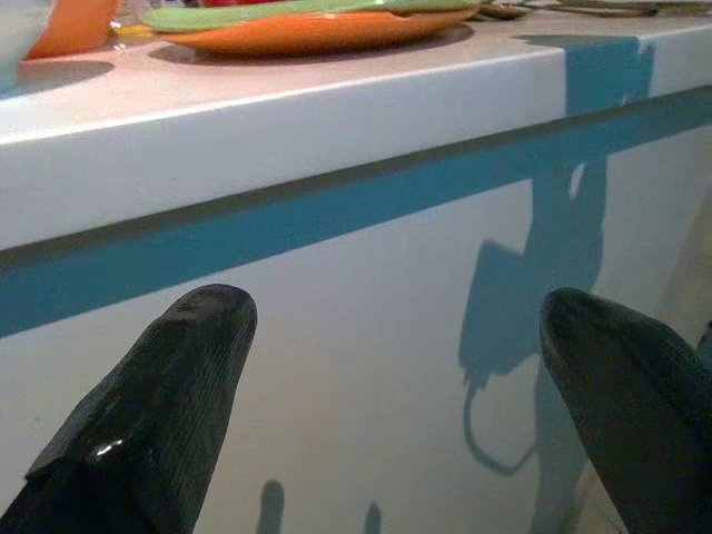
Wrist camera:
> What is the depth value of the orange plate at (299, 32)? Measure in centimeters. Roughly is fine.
Approximately 22 centimeters.
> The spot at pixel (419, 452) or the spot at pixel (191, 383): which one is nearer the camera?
The spot at pixel (191, 383).
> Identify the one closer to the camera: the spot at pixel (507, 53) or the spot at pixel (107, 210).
The spot at pixel (107, 210).
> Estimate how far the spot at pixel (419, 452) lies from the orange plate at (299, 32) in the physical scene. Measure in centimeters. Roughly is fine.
Approximately 33 centimeters.
